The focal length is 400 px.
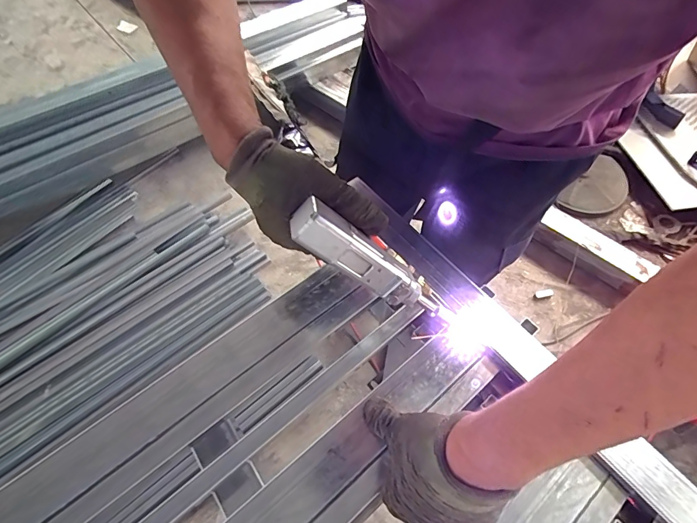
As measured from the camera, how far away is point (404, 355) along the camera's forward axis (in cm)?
53.1

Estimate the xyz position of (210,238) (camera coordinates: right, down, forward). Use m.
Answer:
(-0.470, -0.079, 1.412)

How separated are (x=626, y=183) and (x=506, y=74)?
1.68 metres

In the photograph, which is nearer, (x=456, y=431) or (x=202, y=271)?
(x=456, y=431)

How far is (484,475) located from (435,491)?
45 millimetres

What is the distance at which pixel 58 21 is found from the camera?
2136 mm

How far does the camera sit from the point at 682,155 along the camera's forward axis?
1.59 meters

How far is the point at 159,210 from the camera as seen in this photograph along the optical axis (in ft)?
5.00

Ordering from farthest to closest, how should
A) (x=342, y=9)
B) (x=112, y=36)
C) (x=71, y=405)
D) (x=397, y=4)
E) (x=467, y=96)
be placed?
(x=112, y=36), (x=342, y=9), (x=71, y=405), (x=467, y=96), (x=397, y=4)

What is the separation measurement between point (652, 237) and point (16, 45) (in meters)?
2.93

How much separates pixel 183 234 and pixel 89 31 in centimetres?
149.8

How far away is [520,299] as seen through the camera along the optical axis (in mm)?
1407

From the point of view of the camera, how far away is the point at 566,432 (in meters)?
0.26

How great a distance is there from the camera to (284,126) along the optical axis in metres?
0.45

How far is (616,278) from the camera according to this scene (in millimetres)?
1412

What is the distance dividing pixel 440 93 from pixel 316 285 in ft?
0.86

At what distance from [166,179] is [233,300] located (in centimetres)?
66.2

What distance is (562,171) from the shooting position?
562 mm

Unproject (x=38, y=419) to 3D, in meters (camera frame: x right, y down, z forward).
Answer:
(-0.818, 0.418, 1.113)

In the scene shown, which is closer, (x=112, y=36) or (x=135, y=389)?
(x=135, y=389)

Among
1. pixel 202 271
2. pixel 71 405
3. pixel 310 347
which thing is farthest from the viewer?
pixel 202 271

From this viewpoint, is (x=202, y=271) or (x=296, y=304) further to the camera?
(x=202, y=271)

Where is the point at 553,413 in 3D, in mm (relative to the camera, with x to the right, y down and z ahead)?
(137, 102, 262)
